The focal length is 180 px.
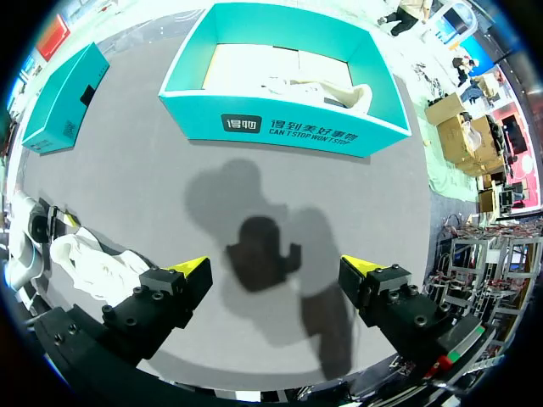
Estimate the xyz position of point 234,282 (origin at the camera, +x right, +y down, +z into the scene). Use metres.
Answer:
(-0.072, 0.153, 0.284)

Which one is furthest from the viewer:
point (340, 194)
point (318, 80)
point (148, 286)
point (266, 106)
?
point (340, 194)

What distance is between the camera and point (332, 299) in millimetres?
306

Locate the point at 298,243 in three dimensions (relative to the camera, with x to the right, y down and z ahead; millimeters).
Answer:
(40, 86, 309)

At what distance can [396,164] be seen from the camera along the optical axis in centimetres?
36.9

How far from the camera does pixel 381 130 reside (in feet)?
0.722

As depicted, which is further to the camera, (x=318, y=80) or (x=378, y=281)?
(x=318, y=80)

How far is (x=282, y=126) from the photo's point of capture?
0.816 feet

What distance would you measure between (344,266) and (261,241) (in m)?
0.209

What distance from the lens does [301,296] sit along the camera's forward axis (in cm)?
29.9

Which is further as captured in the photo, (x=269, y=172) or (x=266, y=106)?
(x=269, y=172)

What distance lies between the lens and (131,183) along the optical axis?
27.0 cm

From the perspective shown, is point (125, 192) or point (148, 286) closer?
point (148, 286)

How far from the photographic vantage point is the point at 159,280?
62 mm

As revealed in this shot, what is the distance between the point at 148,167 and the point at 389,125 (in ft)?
1.364

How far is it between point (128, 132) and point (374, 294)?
461 mm

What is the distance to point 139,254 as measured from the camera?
258mm

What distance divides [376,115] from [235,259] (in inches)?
14.97

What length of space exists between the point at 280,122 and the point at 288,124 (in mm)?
11

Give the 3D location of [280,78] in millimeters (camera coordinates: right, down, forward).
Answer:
(8, -182, 238)

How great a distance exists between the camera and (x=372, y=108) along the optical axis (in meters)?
0.303

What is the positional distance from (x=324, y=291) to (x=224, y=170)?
29.6 centimetres

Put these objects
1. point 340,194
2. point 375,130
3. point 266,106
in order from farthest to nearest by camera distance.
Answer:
point 340,194, point 375,130, point 266,106
